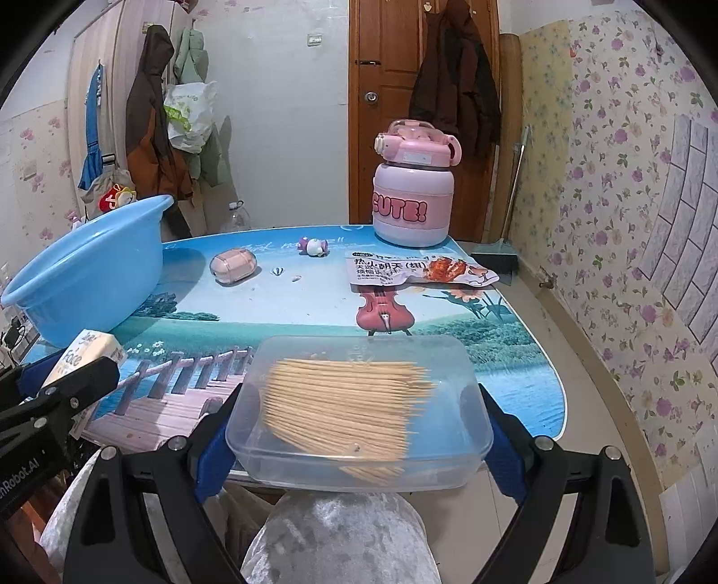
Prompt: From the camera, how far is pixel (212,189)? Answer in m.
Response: roughly 1.471m

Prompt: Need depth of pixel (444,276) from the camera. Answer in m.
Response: roughly 0.260m

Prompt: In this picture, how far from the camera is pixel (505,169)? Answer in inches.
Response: roughly 50.4in

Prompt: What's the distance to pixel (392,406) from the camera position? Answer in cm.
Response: roughly 10.1cm

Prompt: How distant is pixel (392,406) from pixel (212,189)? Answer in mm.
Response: roughly 1858mm

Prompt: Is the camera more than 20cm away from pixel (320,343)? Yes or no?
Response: no

